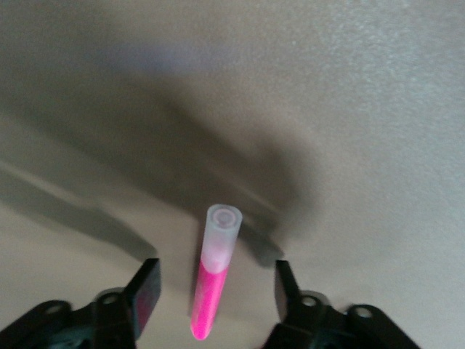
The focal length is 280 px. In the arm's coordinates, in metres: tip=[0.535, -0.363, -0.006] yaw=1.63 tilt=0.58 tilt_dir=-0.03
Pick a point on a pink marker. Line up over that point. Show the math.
Pink marker: pixel (209, 295)
Where the gripper would land: (216, 284)
Gap right in the image ≈ -0.004 m
Gap up in the image ≈ -0.005 m
Image right, in the arm's axes = (cos(yaw), sin(yaw)) = (cos(1.63), sin(1.63)) = (-0.059, 0.998)
Image up, in the arm's axes = (-sin(yaw), cos(yaw)) = (-0.998, -0.059)
Move = gap right × image right + gap up × image up = -0.004 × (-0.059, 0.998) + (-0.005) × (-0.998, -0.059) = (0.005, -0.004) m
New position = tip + move = (0.535, -0.363) + (0.005, -0.004) = (0.540, -0.367) m
Length of the move = √(0.005² + (-0.004)²) = 0.006 m
Lined up before the move (within 0.02 m)? 0.006 < 0.02, so yes
